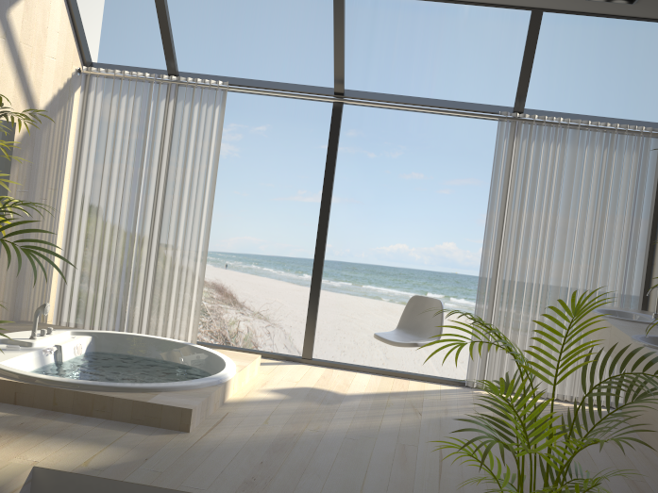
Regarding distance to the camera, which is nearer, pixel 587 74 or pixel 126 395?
pixel 126 395

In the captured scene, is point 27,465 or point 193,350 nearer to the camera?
point 27,465

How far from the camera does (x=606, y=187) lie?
240 inches

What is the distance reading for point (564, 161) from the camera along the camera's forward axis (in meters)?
6.09

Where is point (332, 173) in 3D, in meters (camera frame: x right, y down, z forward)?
(0.03, -0.57, 6.47)

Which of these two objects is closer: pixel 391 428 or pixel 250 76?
pixel 391 428

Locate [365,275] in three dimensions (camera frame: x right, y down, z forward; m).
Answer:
(0.74, 0.58, 16.77)

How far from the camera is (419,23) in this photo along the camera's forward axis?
1643cm

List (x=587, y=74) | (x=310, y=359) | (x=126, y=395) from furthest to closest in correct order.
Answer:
(x=587, y=74)
(x=310, y=359)
(x=126, y=395)

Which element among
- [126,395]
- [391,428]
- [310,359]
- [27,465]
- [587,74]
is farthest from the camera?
[587,74]

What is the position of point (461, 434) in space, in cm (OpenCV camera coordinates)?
(79, 112, 504)

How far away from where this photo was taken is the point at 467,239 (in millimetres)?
16461

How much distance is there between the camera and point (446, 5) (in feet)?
53.7

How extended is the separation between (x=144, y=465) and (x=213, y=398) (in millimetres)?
1002

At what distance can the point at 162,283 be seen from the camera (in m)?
6.54

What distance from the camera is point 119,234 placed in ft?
21.6

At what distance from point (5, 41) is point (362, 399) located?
334 cm

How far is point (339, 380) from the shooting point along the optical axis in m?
6.11

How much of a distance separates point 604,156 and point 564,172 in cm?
31

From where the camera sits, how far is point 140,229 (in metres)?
6.60

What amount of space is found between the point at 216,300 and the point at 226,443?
40.5 feet

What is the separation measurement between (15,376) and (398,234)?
12503 millimetres

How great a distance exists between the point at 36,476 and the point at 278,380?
7.80 feet
